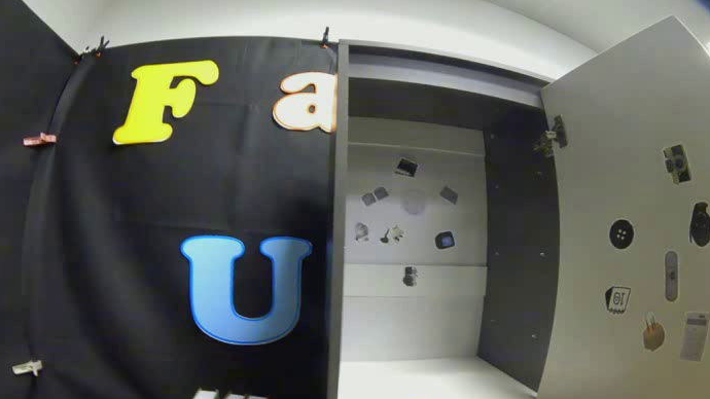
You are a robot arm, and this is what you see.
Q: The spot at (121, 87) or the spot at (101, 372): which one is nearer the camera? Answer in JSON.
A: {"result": "spot at (101, 372)"}
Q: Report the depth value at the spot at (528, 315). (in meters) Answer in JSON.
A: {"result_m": 0.528}
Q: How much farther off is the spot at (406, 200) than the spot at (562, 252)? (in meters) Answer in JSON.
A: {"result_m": 0.295}
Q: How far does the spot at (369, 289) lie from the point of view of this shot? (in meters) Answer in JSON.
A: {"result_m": 0.690}
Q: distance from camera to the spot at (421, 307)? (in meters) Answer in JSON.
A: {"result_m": 0.696}
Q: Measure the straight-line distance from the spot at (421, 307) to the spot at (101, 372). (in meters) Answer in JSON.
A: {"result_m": 0.892}
